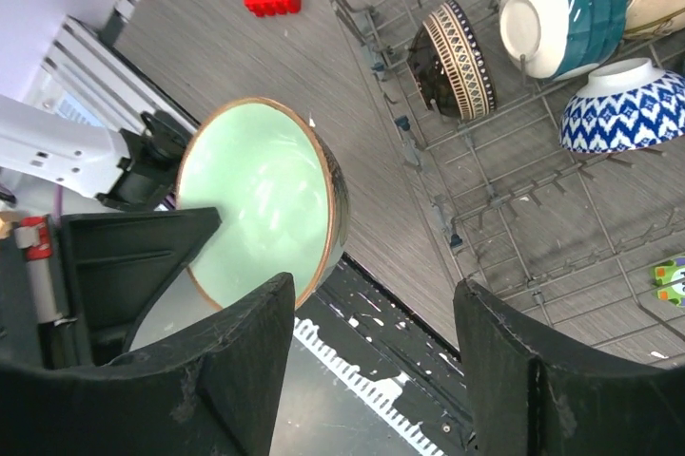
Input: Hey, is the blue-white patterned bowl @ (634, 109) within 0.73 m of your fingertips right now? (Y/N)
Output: Y
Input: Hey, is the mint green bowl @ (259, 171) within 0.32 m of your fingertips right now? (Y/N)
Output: Y
